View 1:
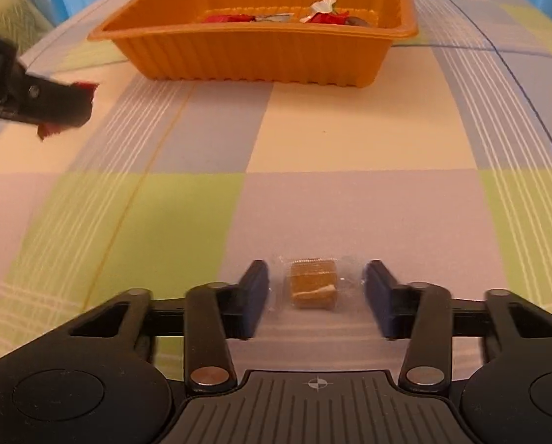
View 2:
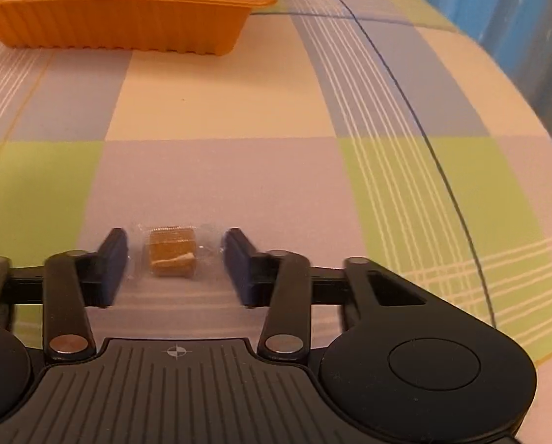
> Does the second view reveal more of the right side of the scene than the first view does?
yes
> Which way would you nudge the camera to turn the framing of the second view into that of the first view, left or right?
left
